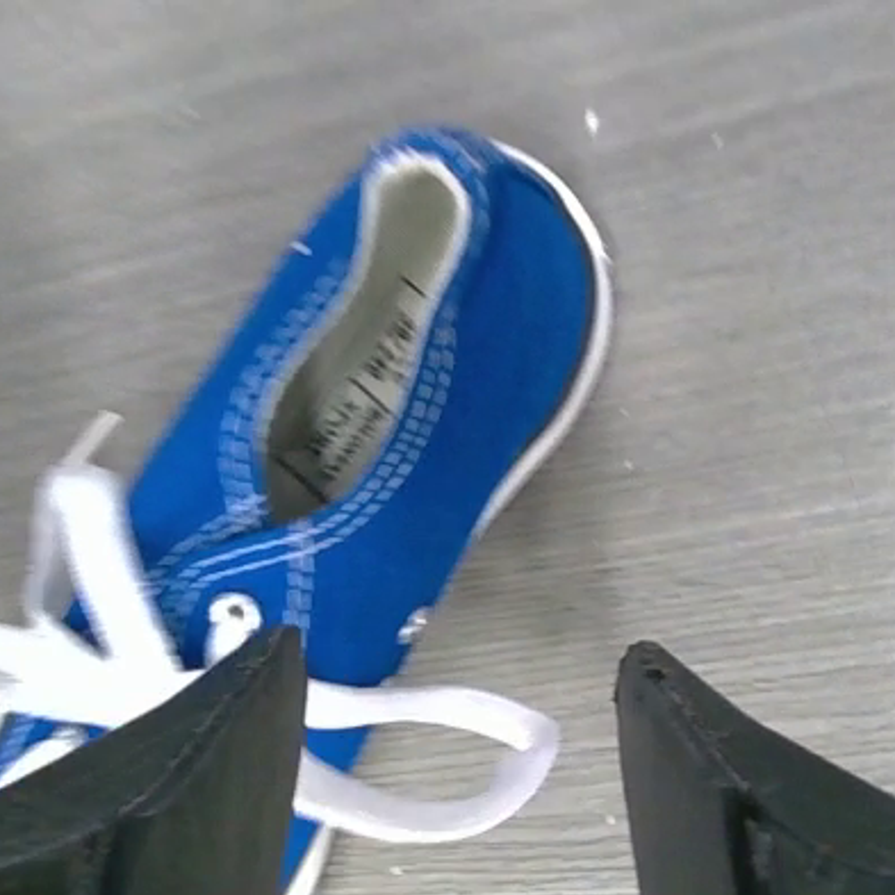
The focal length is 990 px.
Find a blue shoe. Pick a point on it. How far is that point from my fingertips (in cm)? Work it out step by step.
Where the fingertips would meet: pixel (456, 662), depth ≈ 14.9 cm
Blue shoe: pixel (388, 399), depth ≈ 16.7 cm
Forward = object depth − fingertip depth = 16.7 − 14.9 = 1.8 cm
Right of the fingertips ≈ -1.2 cm
Down from the fingertips ≈ -4.2 cm
Straight-line distance = √(forward² + right² + down²) = √(1.8² + (-1.2)² + (-4.2)²) = 4.7 cm
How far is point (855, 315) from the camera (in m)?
0.205
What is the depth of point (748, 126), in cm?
20.3
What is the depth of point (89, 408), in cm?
24.4
